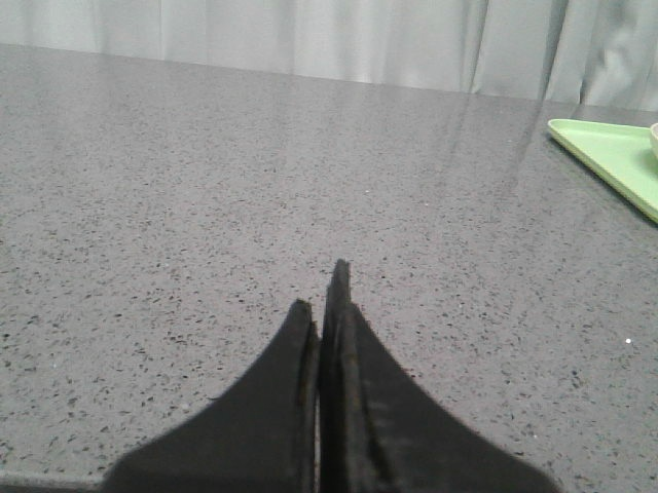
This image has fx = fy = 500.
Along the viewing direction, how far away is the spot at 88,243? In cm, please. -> ~27.7 centimeters
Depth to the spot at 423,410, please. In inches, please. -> ~2.9 inches
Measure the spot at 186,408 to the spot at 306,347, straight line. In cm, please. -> ~10.8 centimeters
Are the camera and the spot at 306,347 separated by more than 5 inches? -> no
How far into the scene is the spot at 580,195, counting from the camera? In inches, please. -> ~16.4 inches
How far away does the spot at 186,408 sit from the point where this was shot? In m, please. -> ~0.186 meters
